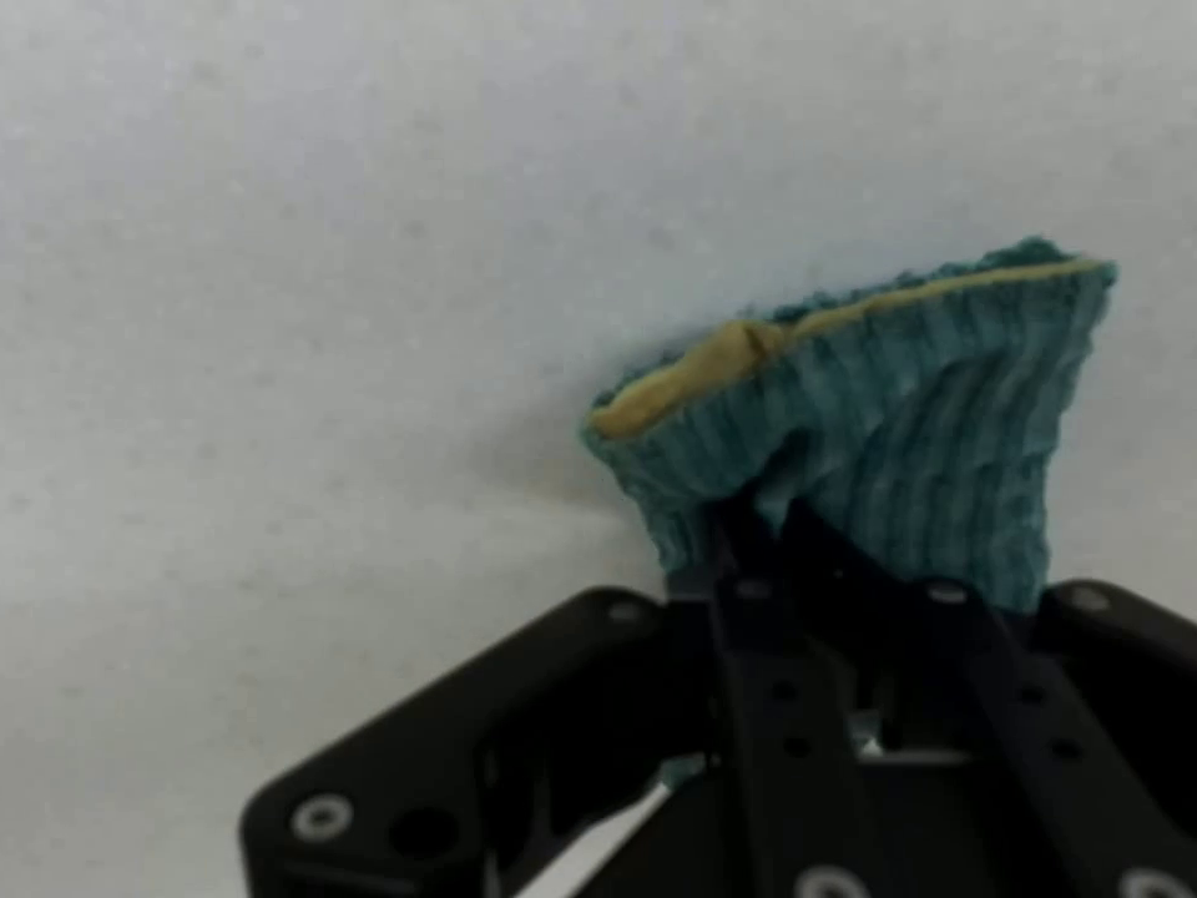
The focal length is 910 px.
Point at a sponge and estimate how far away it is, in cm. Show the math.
Position in the image: (928, 437)
Edges: (618, 381), (1060, 429)
Span in pixels = sqrt((1060 - 618)^2 + (429 - 381)^2) = 445 px
Real span: about 7.1 cm
Depth = focal length * real span / span in pixels = 910 * 7.1 / 445 = 14.5 cm
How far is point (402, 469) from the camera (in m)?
0.171
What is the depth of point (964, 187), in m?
0.144
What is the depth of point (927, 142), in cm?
14.1
